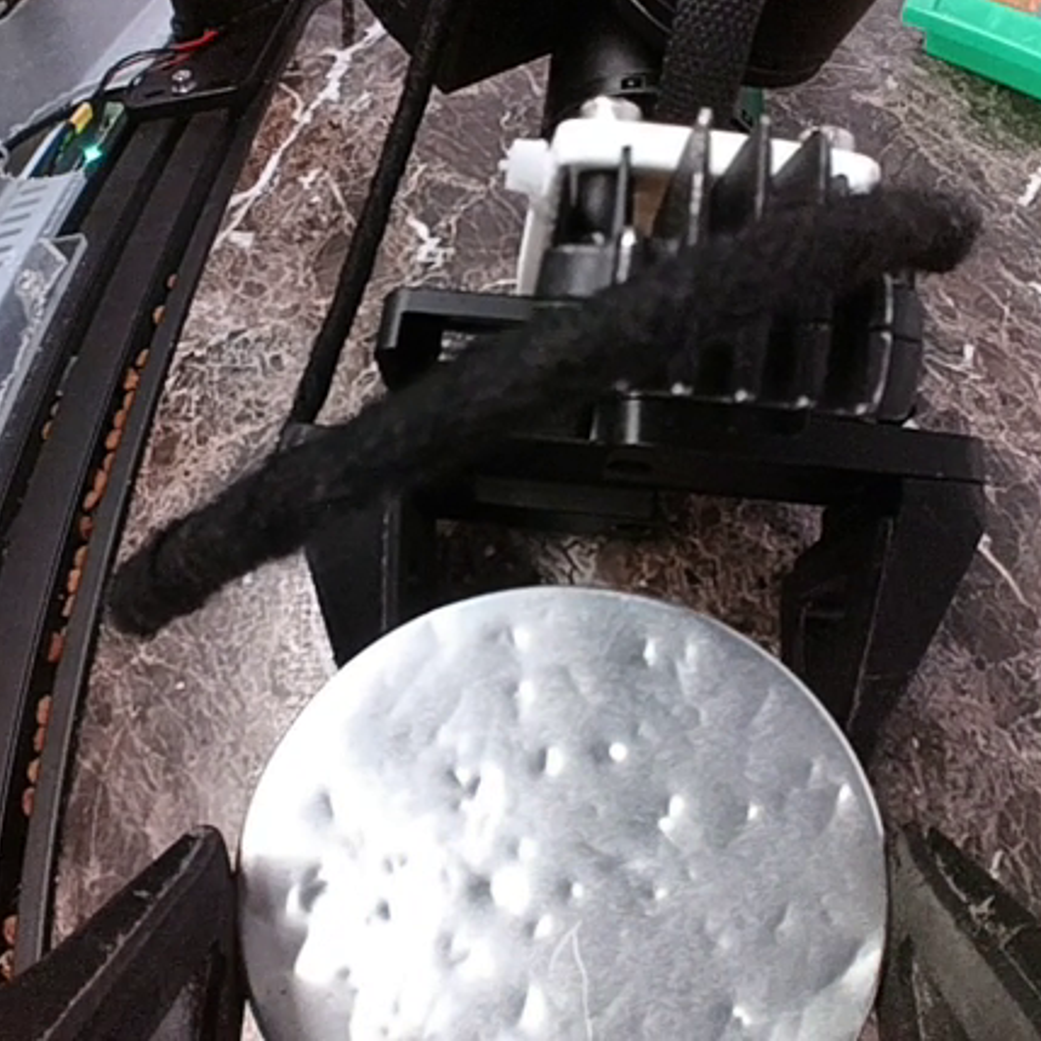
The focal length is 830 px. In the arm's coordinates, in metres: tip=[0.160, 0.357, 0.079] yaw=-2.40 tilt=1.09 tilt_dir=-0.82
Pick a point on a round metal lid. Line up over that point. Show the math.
Round metal lid: pixel (564, 811)
Spot straight below the gripper: (557, 882)
Error right in the image ≈ 0.000 m
Error up in the image ≈ 0.008 m
Image right, in the arm's axes = (cos(yaw), sin(yaw)) = (cos(-2.40), sin(-2.40)) = (-0.737, -0.675)
Image up, in the arm's axes = (-sin(yaw), cos(yaw)) = (0.675, -0.737)
Move = error right × image right + error up × image up = 0.000 × (-0.737, -0.675) + 0.008 × (0.675, -0.737) = (0.005, -0.006) m
Goal = tip + move = (0.160, 0.357) + (0.005, -0.006) = (0.165, 0.351) m
Distance to move = √(0.005² + (-0.006)²) = 0.008 m
Lined up before moving (within 0.02 m)? 0.008 < 0.02, so yes
